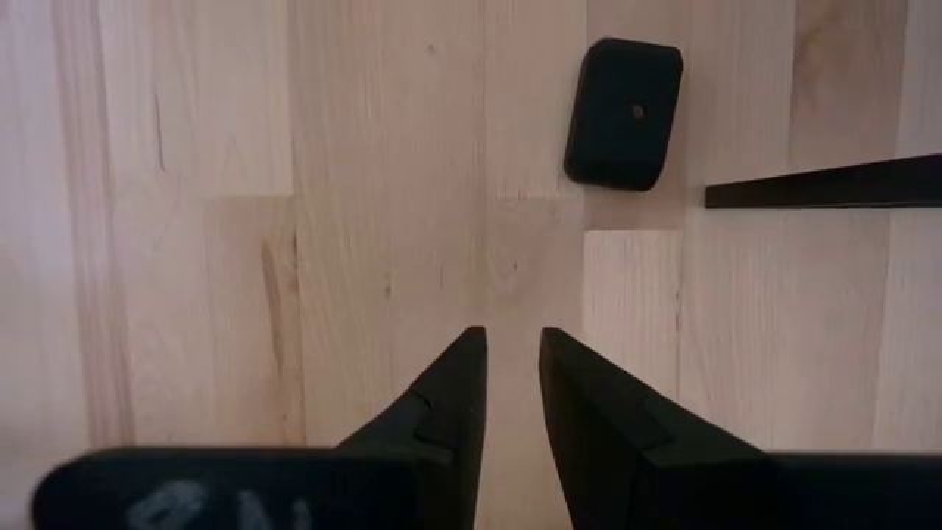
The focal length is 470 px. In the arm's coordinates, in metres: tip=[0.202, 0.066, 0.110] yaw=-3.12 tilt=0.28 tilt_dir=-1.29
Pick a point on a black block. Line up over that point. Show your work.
Black block: at (626, 114)
Where the gripper would land: (509, 280)
Offset right in the image ≈ 0.049 m
Offset up in the image ≈ 0.075 m
Image right, in the arm's axes = (cos(yaw), sin(yaw)) = (cos(-3.12), sin(-3.12)) = (-1.000, -0.022)
Image up, in the arm's axes = (-sin(yaw), cos(yaw)) = (0.022, -1.000)
Move = offset right * image right + offset up * image up = 0.049 * (-1.000, -0.022) + 0.075 * (0.022, -1.000) = (-0.047, -0.076) m
Target = tip + move = (0.202, 0.066) + (-0.047, -0.076) = (0.155, -0.010) m
Length of the move = sqrt((-0.047)^2 + (-0.076)^2) = 0.089 m
Lined up already (within 0.02 m)? 0.089 >= 0.02, so no
